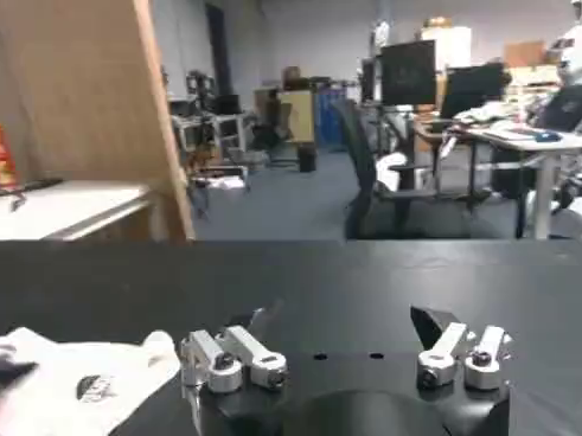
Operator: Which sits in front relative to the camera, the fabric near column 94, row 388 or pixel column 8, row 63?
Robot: the fabric near column 94, row 388
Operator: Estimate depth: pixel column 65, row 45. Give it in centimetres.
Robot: 143.8 cm
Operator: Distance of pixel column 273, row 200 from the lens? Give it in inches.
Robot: 164.7 in
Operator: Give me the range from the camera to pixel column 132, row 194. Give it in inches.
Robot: 46.6 in
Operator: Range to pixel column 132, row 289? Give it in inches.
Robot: 21.0 in
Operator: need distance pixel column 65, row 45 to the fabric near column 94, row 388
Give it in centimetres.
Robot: 149.2 cm
